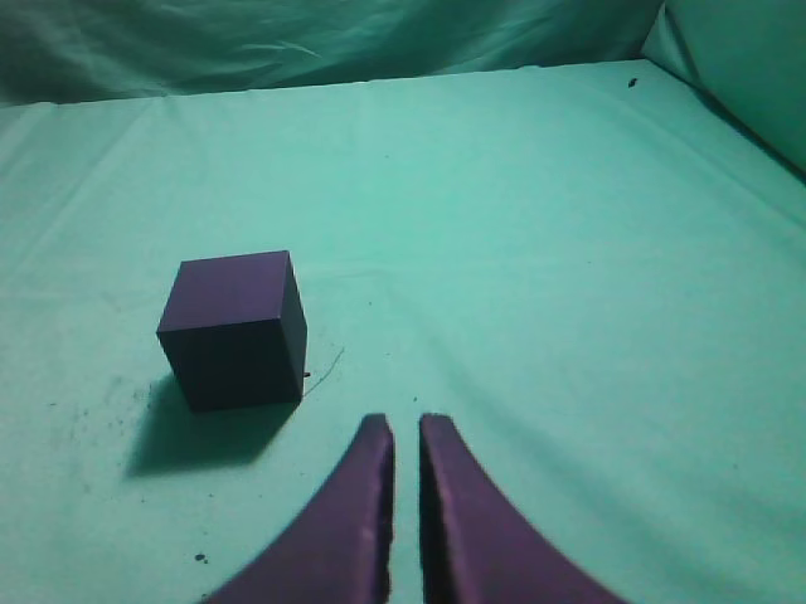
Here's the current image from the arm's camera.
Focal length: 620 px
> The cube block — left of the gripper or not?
yes
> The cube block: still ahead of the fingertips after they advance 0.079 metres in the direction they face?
yes
